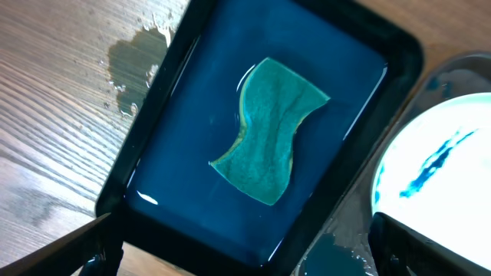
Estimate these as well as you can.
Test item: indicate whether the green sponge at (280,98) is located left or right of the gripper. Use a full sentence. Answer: To bring the tool in line with the green sponge, nudge it right.
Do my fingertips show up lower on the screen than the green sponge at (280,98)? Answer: Yes.
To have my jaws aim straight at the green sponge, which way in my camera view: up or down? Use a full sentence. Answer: To point right at the green sponge, the image-frame shift for the gripper is up.
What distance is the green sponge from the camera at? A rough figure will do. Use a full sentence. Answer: The green sponge sits 8 inches from the camera.
